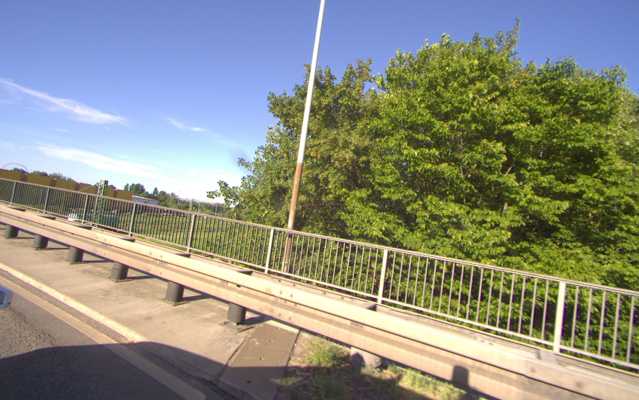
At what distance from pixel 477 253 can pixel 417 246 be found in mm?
1715

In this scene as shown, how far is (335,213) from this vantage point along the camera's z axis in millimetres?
15559

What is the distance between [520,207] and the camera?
7.18m

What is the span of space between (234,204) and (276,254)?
798cm

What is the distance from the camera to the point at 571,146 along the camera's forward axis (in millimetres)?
6776

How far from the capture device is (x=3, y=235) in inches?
275

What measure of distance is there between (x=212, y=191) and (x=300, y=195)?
20.3 ft

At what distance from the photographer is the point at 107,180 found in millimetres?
23841

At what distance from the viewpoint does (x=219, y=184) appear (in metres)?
12.9

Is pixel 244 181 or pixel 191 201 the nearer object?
pixel 244 181

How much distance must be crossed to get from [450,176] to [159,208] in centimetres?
749

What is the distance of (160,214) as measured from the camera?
879 centimetres

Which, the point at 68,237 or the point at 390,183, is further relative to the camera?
the point at 390,183

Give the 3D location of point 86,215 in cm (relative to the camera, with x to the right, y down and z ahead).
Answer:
(-748, 20, 1050)

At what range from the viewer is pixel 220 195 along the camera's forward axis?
1330 cm

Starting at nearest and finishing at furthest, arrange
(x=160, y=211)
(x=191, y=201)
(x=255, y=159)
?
(x=160, y=211) → (x=255, y=159) → (x=191, y=201)

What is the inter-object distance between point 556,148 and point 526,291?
408cm

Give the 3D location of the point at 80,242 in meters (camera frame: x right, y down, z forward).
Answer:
(-3.63, 0.48, 4.95)

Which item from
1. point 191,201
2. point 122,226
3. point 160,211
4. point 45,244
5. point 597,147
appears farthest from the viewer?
point 191,201

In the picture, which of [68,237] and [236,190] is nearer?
[68,237]

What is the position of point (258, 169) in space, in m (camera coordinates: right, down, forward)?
(-2.52, -1.55, 13.27)

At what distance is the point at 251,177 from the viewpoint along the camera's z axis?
43.8ft

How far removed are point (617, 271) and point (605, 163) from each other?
2.19 meters
